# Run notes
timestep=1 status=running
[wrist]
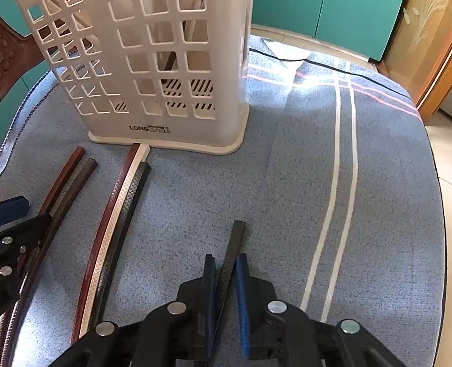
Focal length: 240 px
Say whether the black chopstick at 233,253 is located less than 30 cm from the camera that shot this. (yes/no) Yes.
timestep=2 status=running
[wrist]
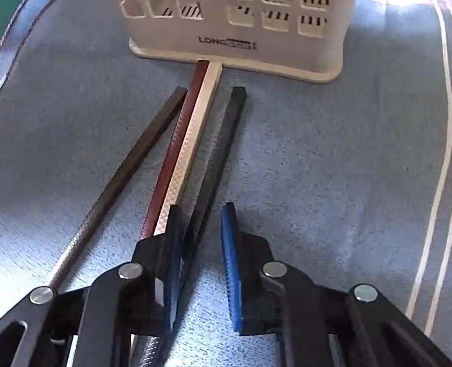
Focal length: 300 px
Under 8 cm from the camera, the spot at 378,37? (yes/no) No.
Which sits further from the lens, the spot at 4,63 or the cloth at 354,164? The spot at 4,63, I'd say.
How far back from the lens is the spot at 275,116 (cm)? It's roughly 14.3 cm from the lens.
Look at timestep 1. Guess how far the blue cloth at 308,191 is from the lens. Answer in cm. I'd say 14.4 cm.
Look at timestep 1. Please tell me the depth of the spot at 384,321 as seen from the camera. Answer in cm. Depth: 9.6 cm.
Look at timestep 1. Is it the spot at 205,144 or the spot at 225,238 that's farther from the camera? The spot at 205,144 lies farther out.
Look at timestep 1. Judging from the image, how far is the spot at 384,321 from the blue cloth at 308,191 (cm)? I'd say 9.5 cm.
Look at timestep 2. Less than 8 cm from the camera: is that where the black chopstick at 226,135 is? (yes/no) No.
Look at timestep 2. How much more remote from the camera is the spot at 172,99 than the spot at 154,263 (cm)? Just about 5.8 cm.
